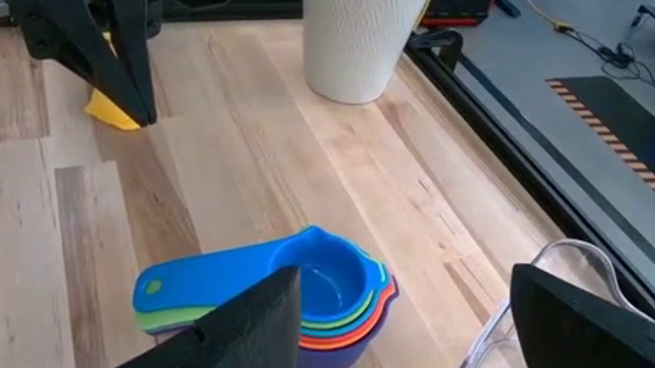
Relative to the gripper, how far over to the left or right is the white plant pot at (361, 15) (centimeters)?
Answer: Left by 1.8 cm.
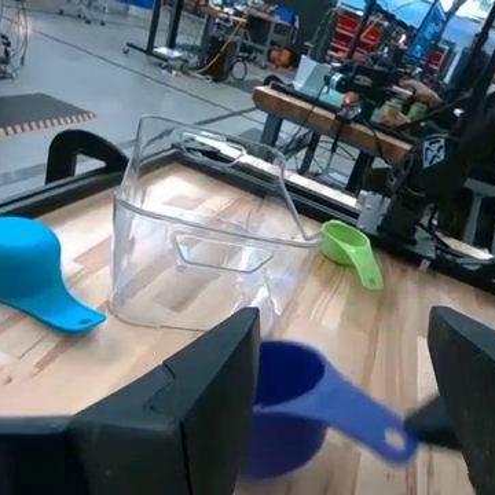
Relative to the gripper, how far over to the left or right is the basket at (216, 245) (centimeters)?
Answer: Left by 8.1 cm.
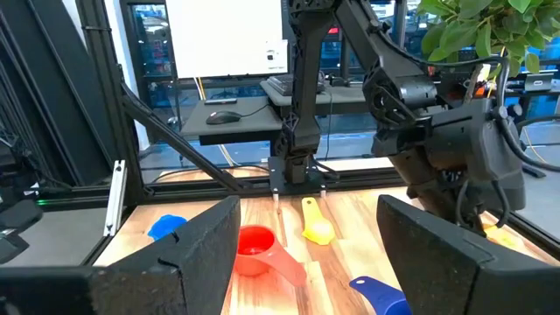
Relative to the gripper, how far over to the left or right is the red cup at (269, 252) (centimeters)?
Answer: Left by 3.4 cm.
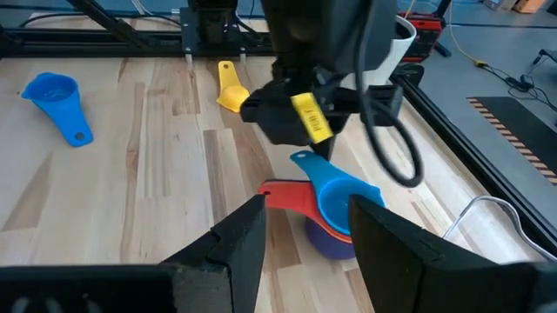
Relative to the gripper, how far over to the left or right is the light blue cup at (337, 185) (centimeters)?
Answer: Right by 4.9 cm.
